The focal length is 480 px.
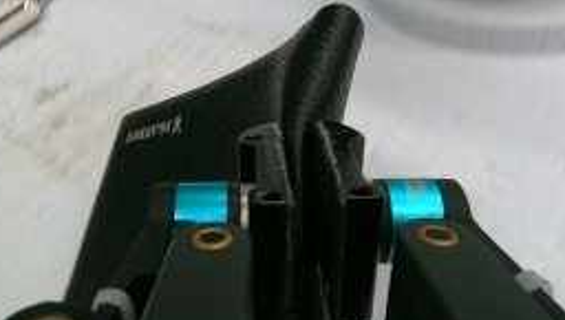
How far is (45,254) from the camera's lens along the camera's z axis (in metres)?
0.19

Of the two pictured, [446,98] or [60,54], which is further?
[60,54]

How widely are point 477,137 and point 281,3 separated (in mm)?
141

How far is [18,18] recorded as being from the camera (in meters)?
0.31

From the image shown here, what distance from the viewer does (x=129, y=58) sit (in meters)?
0.27

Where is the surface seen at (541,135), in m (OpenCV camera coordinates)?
(0.098, -0.009, 0.188)

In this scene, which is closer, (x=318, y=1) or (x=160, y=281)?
(x=160, y=281)

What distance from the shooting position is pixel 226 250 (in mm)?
73

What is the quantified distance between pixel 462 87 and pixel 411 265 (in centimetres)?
15.7

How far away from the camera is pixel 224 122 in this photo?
0.525 ft

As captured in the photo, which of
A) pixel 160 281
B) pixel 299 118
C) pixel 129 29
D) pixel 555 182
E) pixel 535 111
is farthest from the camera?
pixel 129 29

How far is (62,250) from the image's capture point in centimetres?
19.0

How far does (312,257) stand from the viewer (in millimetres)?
109

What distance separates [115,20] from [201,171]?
196 mm

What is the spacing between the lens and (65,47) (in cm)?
29.5

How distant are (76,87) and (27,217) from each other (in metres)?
0.09

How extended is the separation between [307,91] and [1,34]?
260mm

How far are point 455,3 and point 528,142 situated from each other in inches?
3.10

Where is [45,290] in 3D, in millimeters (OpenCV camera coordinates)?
(-92, 51, 178)

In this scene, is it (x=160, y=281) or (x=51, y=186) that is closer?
(x=160, y=281)

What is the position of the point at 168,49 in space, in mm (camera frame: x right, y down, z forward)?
(-65, -62, 271)

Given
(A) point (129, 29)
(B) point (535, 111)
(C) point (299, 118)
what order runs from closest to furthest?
(C) point (299, 118) < (B) point (535, 111) < (A) point (129, 29)

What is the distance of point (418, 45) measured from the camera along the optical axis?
0.23 m
